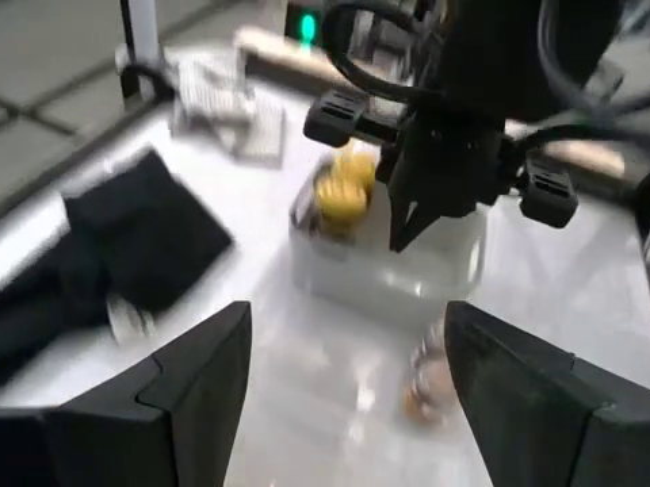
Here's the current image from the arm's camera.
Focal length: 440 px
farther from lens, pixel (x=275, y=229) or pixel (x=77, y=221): pixel (x=275, y=229)
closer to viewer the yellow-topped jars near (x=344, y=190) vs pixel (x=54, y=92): the yellow-topped jars near (x=344, y=190)
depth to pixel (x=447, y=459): 378 mm
